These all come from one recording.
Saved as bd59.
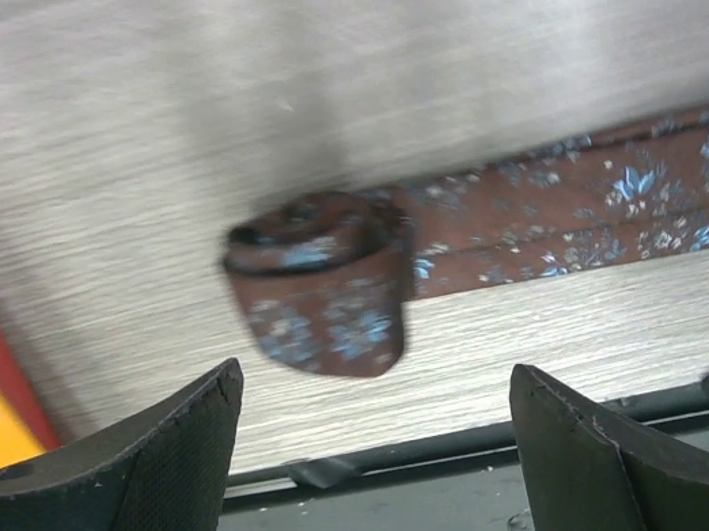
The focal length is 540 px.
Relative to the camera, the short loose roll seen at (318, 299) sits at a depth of 6.8 inches.
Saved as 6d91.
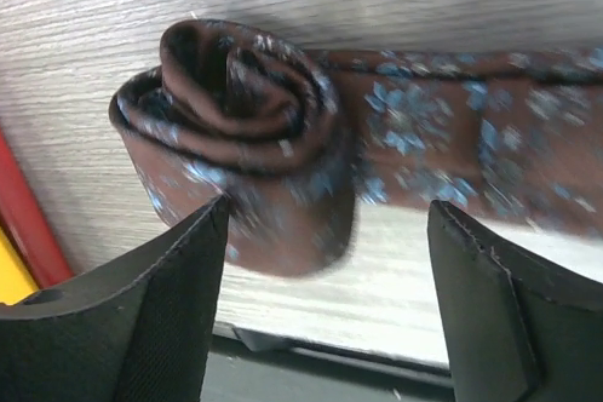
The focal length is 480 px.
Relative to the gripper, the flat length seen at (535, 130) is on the right.
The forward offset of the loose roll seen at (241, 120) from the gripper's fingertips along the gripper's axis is 0.8 inches.
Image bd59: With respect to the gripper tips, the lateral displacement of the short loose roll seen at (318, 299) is 0.8 inches to the left.
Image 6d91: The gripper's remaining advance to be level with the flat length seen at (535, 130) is 0.4 inches.
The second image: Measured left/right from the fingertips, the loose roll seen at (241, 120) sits 1.1 inches to the left.
